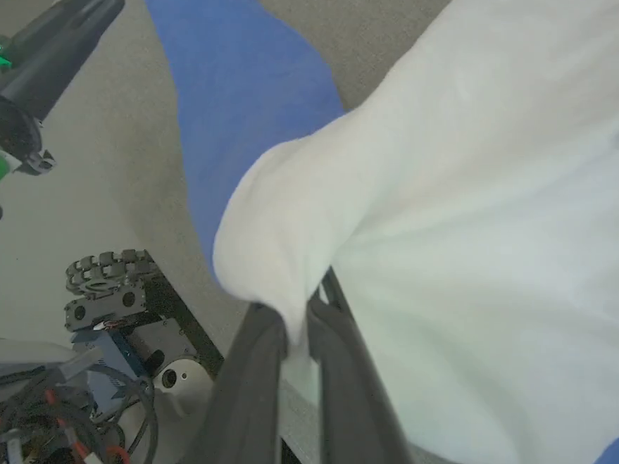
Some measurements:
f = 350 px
farthest of the point at (29, 77) and the point at (72, 115) = point at (72, 115)
real distance the point at (477, 199) to the point at (167, 39) (metres) = 0.32
measured depth of the point at (34, 98) (metres) = 0.20
the point at (167, 39) range from camera (metres) = 0.33
the point at (491, 19) z-depth (metres) = 0.23
distance camera to the point at (84, 1) (metres) = 0.19
